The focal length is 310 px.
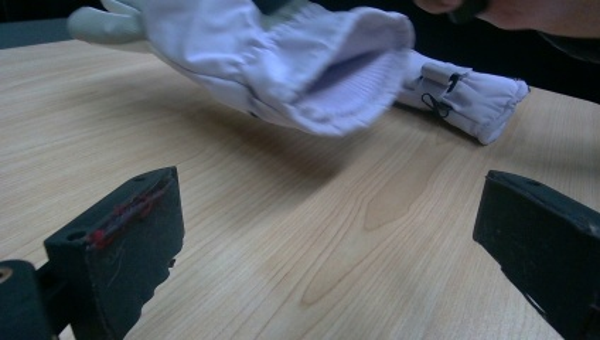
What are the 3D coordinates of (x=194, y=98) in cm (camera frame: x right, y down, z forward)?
(-10.0, -6.8, 29.5)

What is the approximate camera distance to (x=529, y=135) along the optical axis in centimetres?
28.5

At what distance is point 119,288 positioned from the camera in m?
0.06

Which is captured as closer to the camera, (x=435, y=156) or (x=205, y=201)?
(x=205, y=201)

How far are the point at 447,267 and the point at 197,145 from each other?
183 millimetres

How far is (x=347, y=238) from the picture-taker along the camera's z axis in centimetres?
16.8

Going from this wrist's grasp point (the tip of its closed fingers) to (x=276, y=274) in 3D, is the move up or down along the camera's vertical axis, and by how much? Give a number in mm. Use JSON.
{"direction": "down", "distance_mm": 43}

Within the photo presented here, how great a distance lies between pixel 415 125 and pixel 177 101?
0.22 m

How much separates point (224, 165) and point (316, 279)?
107 millimetres

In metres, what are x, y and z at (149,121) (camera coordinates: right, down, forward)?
(-0.124, -0.040, 0.254)

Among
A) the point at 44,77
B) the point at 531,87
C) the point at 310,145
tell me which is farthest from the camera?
the point at 531,87

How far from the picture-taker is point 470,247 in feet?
0.55

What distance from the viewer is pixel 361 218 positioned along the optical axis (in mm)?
181

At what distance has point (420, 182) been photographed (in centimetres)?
21.5

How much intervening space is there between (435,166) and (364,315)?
0.14m

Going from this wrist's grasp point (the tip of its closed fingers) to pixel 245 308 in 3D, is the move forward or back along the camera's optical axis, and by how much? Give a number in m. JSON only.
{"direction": "forward", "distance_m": 0.019}

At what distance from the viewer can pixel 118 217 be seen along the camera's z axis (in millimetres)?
63

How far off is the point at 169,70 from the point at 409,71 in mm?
262

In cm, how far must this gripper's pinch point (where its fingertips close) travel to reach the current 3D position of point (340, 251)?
6.1

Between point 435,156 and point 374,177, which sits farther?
point 435,156

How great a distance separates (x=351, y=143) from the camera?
0.25 m

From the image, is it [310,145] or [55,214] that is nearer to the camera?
[55,214]

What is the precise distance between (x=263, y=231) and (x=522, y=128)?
281mm

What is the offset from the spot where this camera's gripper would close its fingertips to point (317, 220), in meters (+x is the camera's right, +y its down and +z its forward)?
(0.000, 0.023, 0.065)

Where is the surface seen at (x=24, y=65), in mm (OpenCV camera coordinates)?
(-298, -113, 331)

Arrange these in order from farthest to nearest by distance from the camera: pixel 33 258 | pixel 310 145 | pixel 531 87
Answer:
1. pixel 531 87
2. pixel 310 145
3. pixel 33 258

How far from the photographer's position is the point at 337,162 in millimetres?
227
